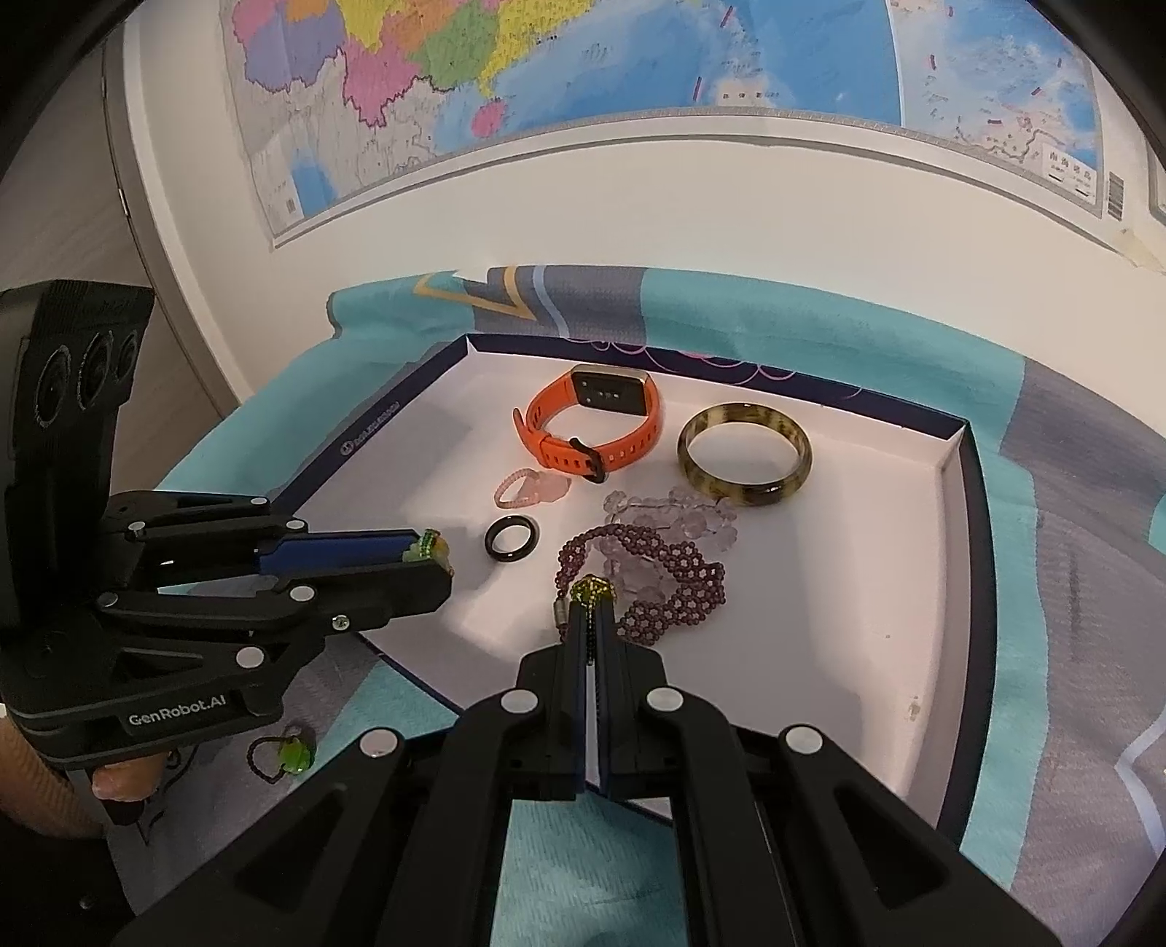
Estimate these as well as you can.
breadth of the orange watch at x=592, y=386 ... 6.7 centimetres
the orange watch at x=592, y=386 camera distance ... 22.6 centimetres
